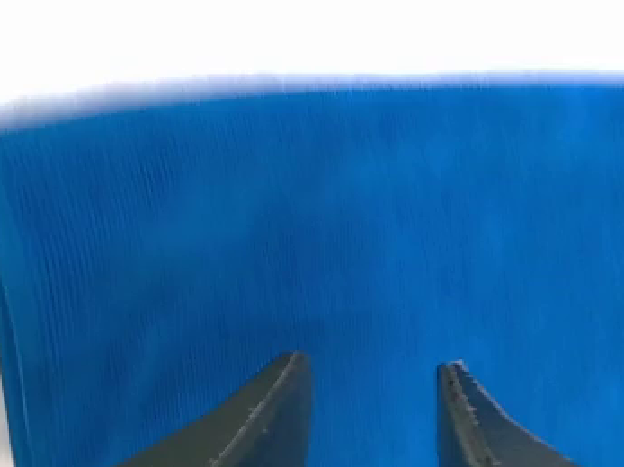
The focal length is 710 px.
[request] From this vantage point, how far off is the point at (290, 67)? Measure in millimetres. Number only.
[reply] 187
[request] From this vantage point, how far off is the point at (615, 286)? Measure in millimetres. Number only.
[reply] 253
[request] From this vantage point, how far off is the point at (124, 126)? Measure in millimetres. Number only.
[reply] 169
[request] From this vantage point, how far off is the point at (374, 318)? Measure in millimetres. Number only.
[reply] 207
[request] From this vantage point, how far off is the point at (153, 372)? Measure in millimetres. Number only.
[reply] 179
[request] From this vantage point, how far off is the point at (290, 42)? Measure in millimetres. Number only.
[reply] 186
